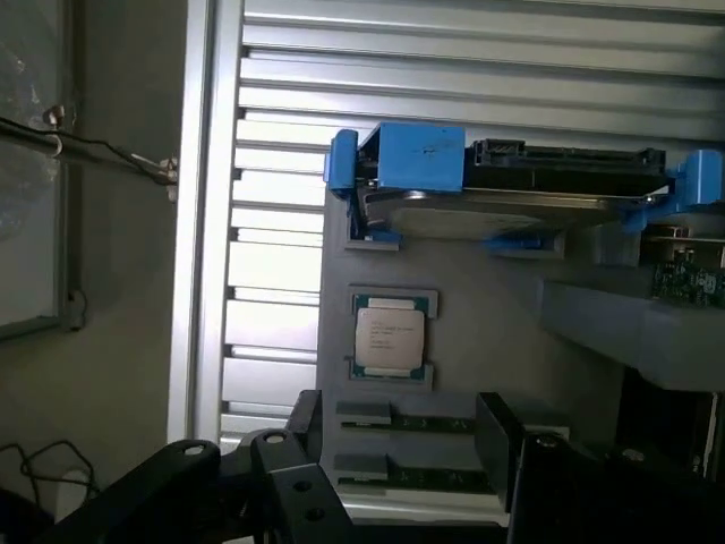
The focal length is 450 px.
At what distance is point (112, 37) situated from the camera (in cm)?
107.9

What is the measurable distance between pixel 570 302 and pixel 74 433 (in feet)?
4.371

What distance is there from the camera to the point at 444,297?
0.947 feet

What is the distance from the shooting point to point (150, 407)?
3.762 feet

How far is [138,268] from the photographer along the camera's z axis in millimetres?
1124

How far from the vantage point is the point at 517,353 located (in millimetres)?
289

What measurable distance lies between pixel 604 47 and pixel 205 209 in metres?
0.283

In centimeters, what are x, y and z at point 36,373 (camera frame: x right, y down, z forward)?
(-85.3, 25.2, 115.8)

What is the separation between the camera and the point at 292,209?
0.976 feet

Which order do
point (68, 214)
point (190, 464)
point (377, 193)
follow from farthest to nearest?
1. point (68, 214)
2. point (377, 193)
3. point (190, 464)

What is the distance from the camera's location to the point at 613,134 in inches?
11.39

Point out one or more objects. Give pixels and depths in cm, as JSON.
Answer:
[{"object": "hard drive", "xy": [510, 210], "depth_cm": 15.6}, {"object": "cpu", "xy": [390, 336], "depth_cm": 27.8}]

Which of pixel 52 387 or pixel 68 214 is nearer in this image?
pixel 68 214

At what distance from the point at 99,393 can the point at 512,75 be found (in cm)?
124.6

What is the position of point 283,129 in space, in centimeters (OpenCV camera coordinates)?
(-5.1, -9.8, 29.5)

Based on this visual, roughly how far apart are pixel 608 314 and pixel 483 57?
7.32 inches

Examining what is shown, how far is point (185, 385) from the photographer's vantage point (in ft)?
0.993

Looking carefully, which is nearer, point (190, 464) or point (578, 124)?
point (190, 464)
